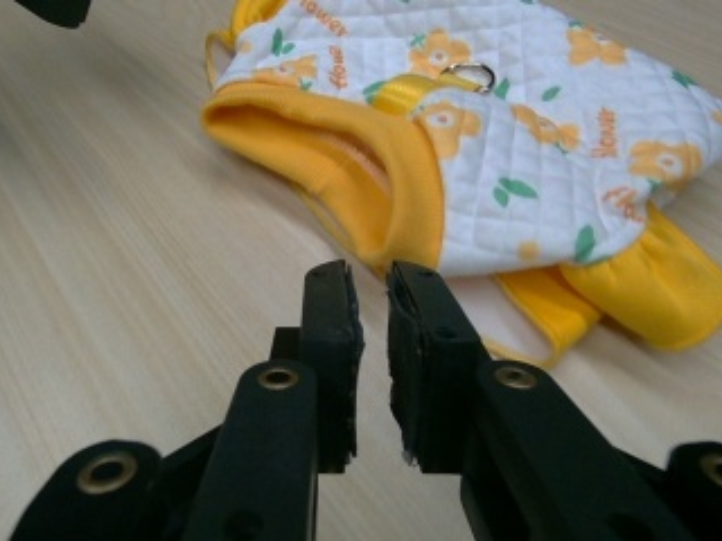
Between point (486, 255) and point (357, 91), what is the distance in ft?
0.307

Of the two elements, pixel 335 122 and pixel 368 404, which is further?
pixel 335 122

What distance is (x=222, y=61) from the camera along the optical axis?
266mm

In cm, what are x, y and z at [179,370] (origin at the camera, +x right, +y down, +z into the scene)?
(-6.4, 3.5, 16.9)

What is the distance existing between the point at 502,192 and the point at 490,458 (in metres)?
0.120

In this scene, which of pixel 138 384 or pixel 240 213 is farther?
pixel 240 213

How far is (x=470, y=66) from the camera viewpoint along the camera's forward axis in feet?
0.747

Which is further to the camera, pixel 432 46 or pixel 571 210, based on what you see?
pixel 432 46

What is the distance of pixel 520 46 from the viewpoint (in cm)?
22.8

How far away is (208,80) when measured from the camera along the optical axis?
0.847 ft

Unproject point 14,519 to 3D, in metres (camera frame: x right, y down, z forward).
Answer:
(-0.105, 0.076, 0.141)

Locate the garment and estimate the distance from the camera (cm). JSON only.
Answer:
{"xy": [524, 122], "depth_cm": 19.1}

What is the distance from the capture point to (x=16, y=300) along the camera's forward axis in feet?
0.591

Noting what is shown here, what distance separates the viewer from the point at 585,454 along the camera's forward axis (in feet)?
0.189

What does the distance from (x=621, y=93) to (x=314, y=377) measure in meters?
0.197

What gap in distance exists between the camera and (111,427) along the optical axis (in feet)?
0.514

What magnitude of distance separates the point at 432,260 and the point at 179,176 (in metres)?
0.124

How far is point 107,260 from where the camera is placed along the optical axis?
192 mm
